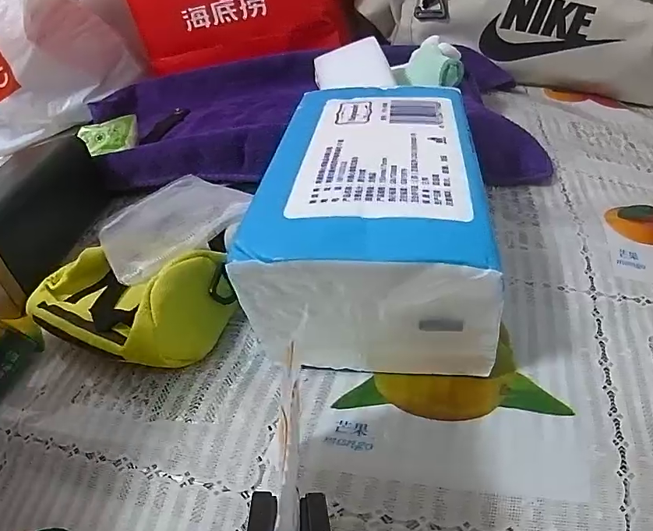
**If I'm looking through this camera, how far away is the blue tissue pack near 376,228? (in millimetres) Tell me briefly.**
Looks like 153 mm.

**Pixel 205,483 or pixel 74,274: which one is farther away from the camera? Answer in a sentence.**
Pixel 74,274 is deeper.

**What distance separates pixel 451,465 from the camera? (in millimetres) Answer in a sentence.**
I'd say 143 mm.

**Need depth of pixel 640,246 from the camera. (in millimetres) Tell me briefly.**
Roughly 221 mm from the viewpoint.

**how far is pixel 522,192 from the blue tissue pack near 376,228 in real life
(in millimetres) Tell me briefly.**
Just about 157 mm.

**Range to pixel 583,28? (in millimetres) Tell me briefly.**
About 370 mm.

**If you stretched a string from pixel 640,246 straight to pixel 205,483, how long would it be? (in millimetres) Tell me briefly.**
About 242 mm.

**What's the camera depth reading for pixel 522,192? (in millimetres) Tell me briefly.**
Roughly 269 mm.

